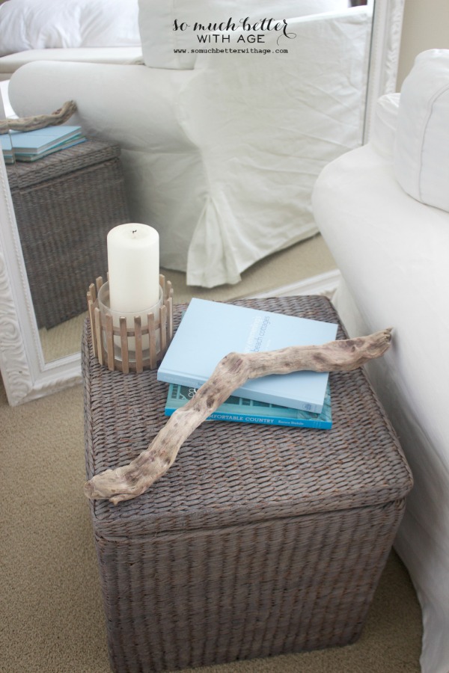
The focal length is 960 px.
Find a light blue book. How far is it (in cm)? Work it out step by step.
Location: (245, 337)
Edges: (173, 337), (328, 373)
Span in pixels = √((328 - 173)² + (373 - 337)²) = 159 px
True span ≈ 22.7 cm
Distance from the camera = focal length · true span / span in pixels = 960 · 22.7 / 159 = 137.1 cm
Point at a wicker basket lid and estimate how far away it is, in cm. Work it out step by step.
Location: (242, 451)
Edges: (87, 451), (401, 451)
Span in pixels = 401 - 87 = 314 px
True span ≈ 40.8 cm
Distance from the camera = focal length · true span / span in pixels = 960 · 40.8 / 314 = 124.7 cm
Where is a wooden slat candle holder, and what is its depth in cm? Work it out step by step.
Location: (126, 334)
Edges: (90, 326), (172, 337)
Span in pixels = √((172 - 90)² + (337 - 326)²) = 83 px
True span ≈ 11.7 cm
Distance from the camera = focal length · true span / span in pixels = 960 · 11.7 / 83 = 135.3 cm
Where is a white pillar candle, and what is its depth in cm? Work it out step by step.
Location: (134, 275)
Edges: (132, 223), (134, 350)
Span in pixels = √((134 - 132)² + (350 - 223)²) = 127 px
True span ≈ 17.6 cm
Distance from the camera = focal length · true span / span in pixels = 960 · 17.6 / 127 = 133.0 cm
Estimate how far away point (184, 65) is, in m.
1.761
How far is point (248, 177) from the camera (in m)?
1.969
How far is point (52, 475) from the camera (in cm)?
169.9
